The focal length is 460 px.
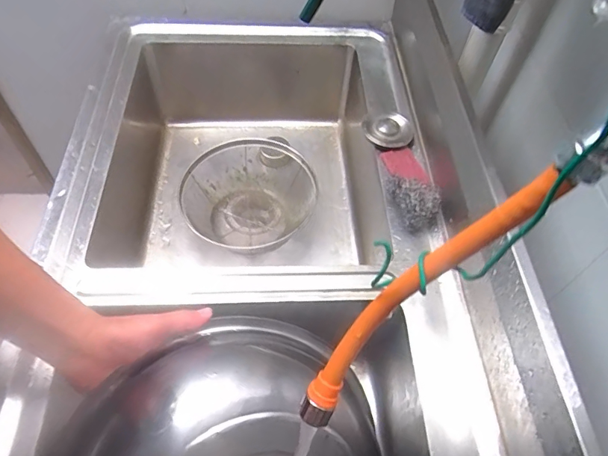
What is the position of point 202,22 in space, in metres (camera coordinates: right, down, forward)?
(-0.198, -0.404, 0.901)

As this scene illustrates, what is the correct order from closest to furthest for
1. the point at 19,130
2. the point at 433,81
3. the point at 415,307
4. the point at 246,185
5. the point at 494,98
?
the point at 415,307
the point at 433,81
the point at 494,98
the point at 246,185
the point at 19,130

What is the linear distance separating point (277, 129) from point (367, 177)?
236mm

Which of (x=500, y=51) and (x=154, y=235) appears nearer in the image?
(x=500, y=51)

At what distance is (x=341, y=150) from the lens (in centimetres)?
102.3

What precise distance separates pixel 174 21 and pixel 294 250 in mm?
504

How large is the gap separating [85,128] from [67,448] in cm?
45.5

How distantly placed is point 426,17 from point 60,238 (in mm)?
676

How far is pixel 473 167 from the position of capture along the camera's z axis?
0.588 metres

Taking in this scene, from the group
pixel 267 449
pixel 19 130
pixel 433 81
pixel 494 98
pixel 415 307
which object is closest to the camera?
pixel 267 449

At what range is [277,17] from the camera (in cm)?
87.3

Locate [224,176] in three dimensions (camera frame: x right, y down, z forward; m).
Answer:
(-0.158, -0.103, 0.915)

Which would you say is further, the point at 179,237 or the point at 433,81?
the point at 179,237

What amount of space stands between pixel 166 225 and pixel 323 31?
19.07 inches

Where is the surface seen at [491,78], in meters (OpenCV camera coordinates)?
(0.326, -0.261, 0.801)

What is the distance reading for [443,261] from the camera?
0.873ft

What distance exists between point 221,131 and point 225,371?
0.658 m

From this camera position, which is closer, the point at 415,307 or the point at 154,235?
the point at 415,307

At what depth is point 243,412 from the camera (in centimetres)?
44.3

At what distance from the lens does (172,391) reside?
486 millimetres

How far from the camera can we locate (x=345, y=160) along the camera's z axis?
3.364 ft

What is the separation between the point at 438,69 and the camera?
28.86 inches

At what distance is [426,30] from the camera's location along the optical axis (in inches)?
31.23
